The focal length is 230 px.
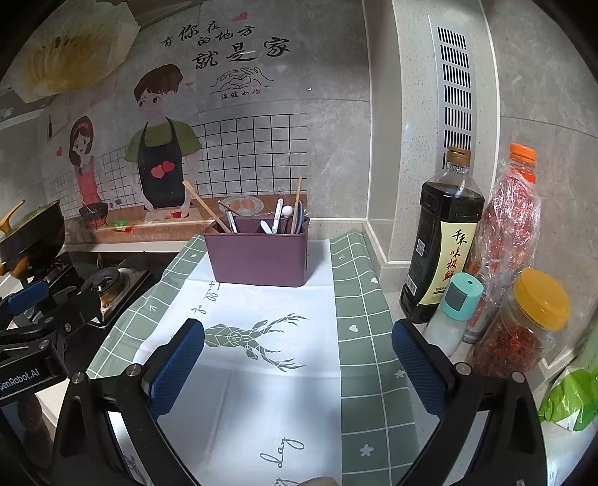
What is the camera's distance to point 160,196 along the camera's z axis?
0.551 m

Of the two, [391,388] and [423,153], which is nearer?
[391,388]

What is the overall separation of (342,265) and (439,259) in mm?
224

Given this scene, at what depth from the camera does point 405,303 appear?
0.341 meters

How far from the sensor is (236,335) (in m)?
0.319

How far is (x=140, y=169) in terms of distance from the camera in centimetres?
51.1

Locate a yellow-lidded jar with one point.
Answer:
(523, 325)

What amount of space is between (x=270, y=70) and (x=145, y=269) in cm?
52.9

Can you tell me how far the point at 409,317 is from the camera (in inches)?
12.80

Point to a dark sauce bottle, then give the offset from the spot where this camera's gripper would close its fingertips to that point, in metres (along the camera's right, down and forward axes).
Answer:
[440,247], offset (0.180, -0.045, 0.124)

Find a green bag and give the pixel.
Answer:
(571,400)

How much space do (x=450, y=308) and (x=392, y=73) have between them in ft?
1.166

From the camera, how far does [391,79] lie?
271mm

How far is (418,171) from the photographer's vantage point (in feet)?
0.979

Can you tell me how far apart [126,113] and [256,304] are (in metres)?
0.641

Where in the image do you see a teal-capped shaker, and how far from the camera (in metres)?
(454, 314), 0.225 metres

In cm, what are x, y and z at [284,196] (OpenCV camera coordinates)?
(-3.4, -13.7, 53.8)

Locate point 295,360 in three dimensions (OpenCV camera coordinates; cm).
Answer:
(-0.4, 14.0, 27.7)

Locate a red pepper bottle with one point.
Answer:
(512, 231)

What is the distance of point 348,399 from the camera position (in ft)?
0.732

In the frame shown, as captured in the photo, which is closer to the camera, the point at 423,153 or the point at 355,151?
the point at 423,153

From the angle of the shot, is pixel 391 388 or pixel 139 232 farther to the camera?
pixel 139 232
